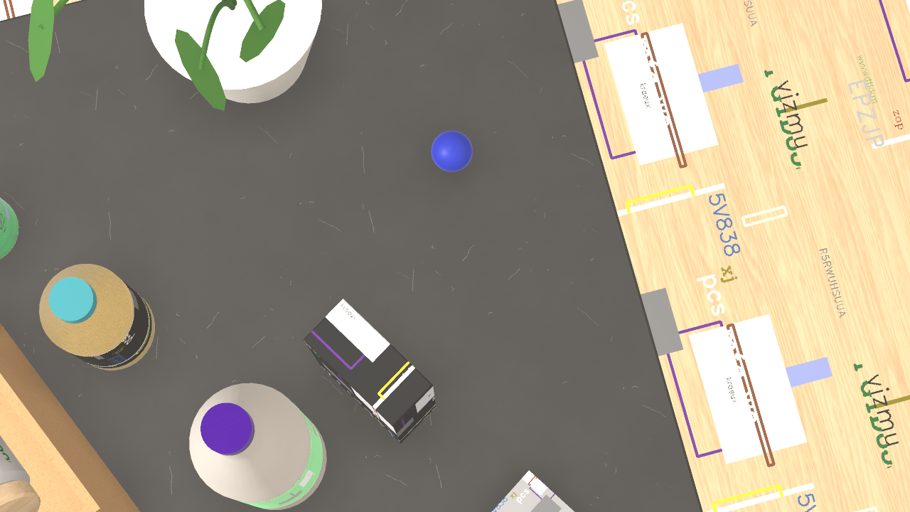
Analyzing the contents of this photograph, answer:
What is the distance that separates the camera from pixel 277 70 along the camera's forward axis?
1.326 metres

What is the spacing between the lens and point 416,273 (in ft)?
4.651

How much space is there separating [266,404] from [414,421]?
182 mm

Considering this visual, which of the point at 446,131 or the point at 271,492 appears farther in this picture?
the point at 446,131

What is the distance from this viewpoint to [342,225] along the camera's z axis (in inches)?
56.06

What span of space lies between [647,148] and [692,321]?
225 millimetres

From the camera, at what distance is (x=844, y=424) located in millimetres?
2297

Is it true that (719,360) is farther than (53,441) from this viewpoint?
Yes

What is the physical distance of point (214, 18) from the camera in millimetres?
1256

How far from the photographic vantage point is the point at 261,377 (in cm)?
140.5

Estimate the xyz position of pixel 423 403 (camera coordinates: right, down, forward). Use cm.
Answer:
(-2.2, 10.1, 128.5)

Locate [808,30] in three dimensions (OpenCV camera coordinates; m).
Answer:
(0.449, -0.287, 2.380)

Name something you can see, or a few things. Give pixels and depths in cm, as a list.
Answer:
- ball [451,151]: 140.1 cm
- bottle [257,447]: 114.5 cm

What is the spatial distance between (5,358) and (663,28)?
127.2 centimetres

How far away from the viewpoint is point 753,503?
2281 mm

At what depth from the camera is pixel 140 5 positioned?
145.3cm

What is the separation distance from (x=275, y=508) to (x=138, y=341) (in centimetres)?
15.7

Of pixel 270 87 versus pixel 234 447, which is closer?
pixel 234 447
